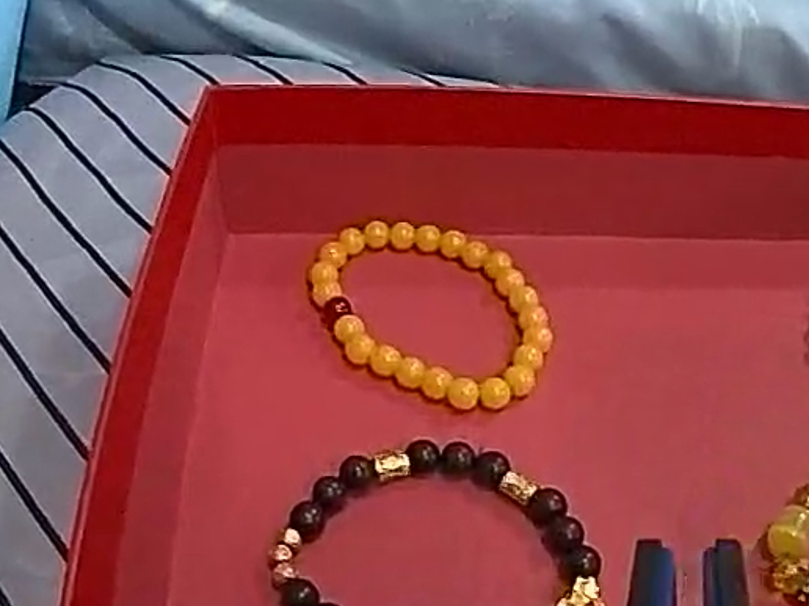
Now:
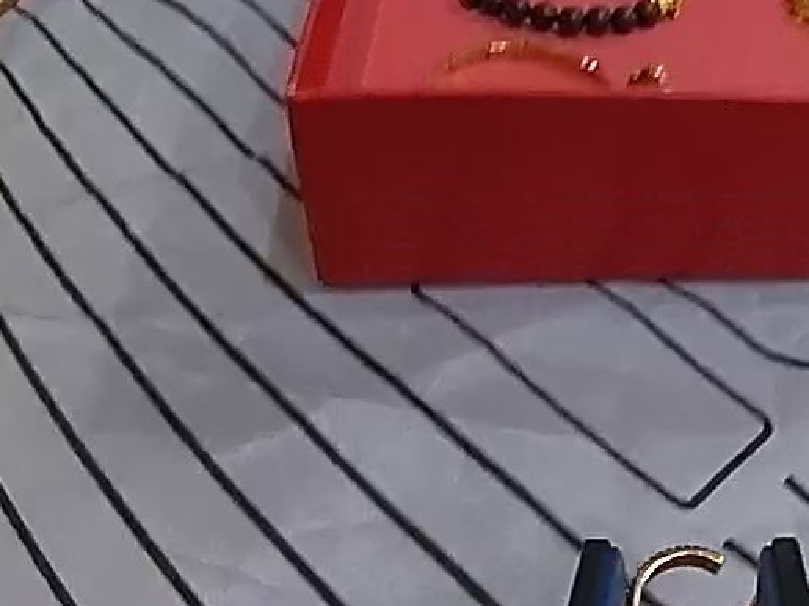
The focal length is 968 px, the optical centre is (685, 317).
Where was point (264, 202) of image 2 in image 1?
out of view
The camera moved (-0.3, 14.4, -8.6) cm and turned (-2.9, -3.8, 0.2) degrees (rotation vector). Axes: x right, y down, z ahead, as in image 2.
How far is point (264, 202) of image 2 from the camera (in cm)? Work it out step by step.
In image 1: out of view, so can't triangulate
Depth by eye: about 20.6 cm
